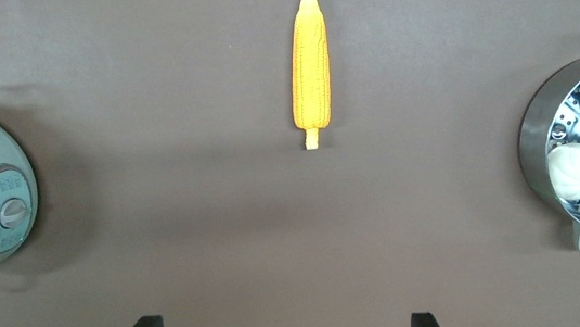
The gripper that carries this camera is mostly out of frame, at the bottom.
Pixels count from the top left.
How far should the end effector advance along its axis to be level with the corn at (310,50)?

Around 15.6 in.

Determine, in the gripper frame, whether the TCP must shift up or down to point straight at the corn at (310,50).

Up.

